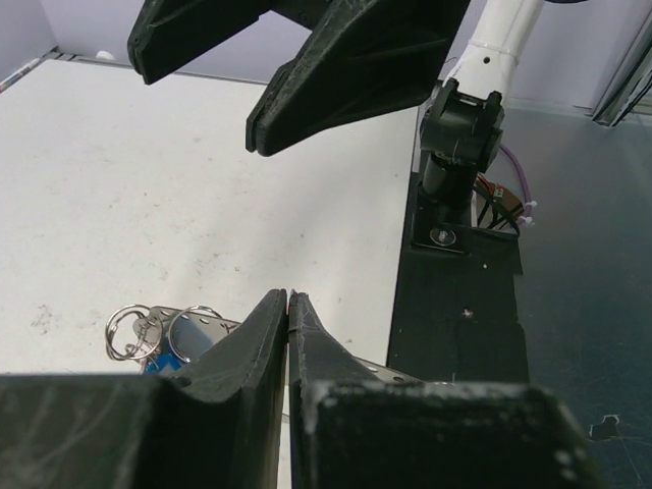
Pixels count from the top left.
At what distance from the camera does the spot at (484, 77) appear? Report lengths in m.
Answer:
0.451 m
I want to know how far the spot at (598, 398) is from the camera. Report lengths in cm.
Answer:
41.2 cm
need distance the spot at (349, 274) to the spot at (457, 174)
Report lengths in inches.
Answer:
6.8 in
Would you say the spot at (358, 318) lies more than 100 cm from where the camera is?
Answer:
No
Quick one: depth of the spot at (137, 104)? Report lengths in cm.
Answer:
71.6 cm
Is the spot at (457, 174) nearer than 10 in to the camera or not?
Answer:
No
